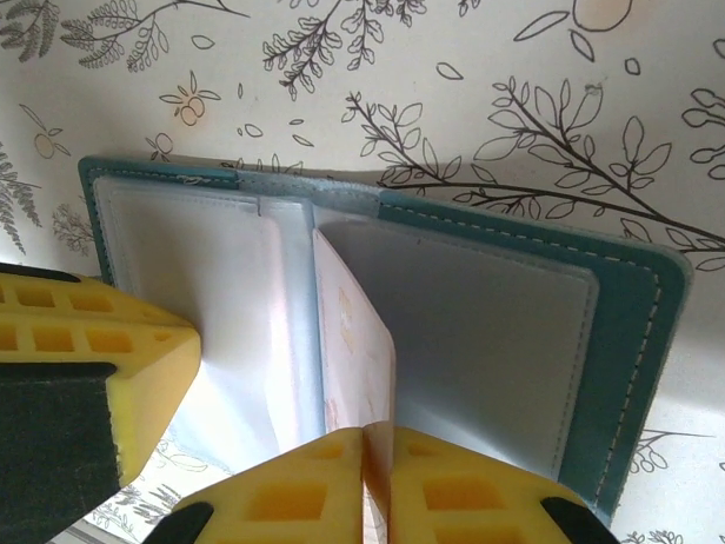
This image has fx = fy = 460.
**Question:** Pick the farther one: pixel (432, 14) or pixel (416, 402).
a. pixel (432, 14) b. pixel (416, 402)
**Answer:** b.

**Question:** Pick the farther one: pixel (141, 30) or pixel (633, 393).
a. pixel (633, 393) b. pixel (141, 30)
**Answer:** b.

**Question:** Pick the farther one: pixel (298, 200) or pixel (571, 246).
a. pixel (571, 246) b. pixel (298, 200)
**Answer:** b.

